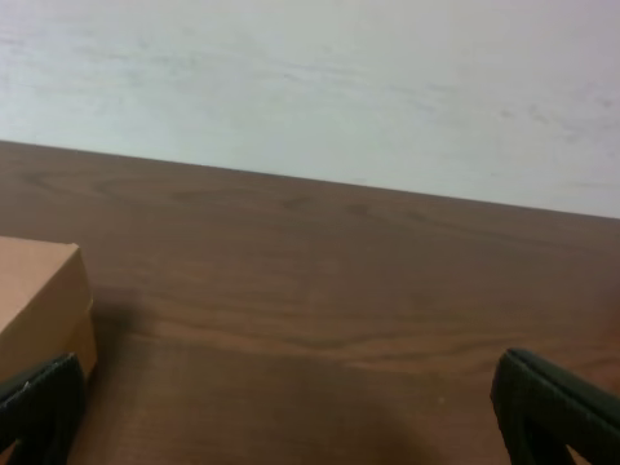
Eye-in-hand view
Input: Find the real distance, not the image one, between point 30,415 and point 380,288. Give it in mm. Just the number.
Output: 367
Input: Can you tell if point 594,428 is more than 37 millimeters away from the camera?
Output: Yes.
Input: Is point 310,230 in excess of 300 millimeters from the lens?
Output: Yes.
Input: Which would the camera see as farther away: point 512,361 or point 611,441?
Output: point 512,361
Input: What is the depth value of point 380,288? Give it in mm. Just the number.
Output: 420
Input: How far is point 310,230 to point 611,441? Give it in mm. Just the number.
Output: 433
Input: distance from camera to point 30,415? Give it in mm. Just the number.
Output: 74
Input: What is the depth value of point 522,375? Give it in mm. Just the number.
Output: 87
